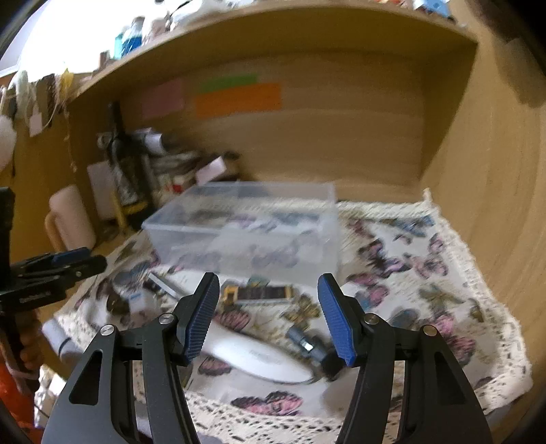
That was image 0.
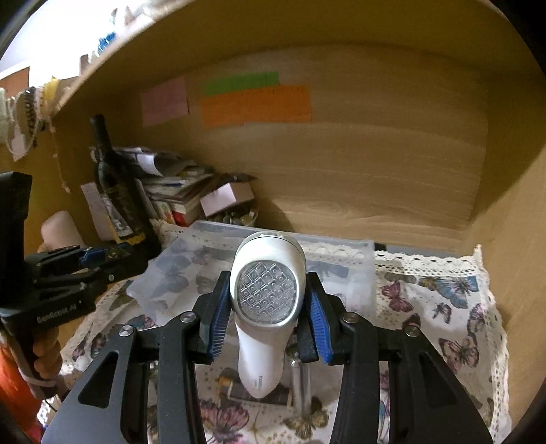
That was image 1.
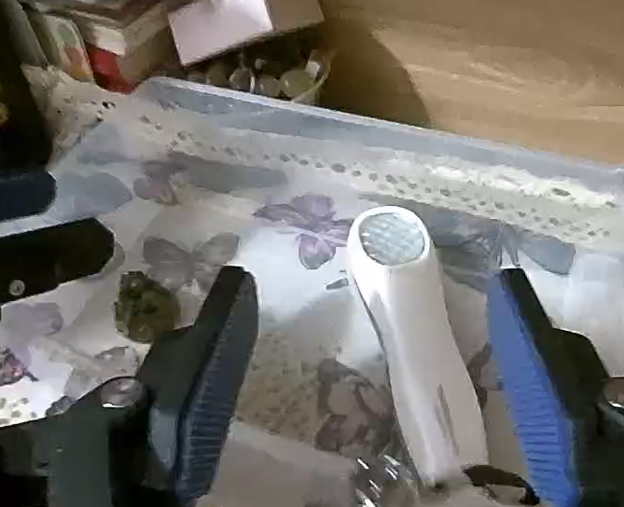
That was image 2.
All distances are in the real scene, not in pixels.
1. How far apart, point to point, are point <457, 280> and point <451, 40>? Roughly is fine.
16 centimetres.
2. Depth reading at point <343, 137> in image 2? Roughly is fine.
29 centimetres.
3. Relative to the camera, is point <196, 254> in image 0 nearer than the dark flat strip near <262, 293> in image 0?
Nope.
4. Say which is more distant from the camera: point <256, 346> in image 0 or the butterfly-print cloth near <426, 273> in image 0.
The butterfly-print cloth near <426, 273> in image 0.
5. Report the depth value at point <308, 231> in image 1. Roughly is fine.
41 centimetres.
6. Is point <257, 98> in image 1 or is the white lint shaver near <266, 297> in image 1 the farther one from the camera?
Point <257, 98> in image 1.
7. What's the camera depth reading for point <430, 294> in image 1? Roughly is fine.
23 centimetres.
